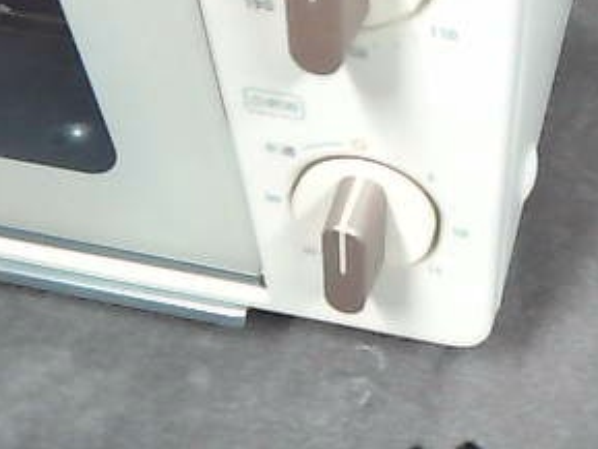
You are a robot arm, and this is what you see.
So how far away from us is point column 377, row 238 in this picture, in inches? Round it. 8 in.
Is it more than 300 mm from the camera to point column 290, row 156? Nope.
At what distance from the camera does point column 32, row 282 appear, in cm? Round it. 31 cm.
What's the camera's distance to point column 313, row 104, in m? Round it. 0.20 m.
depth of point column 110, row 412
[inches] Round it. 11 in.
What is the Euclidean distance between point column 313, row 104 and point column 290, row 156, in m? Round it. 0.02 m.
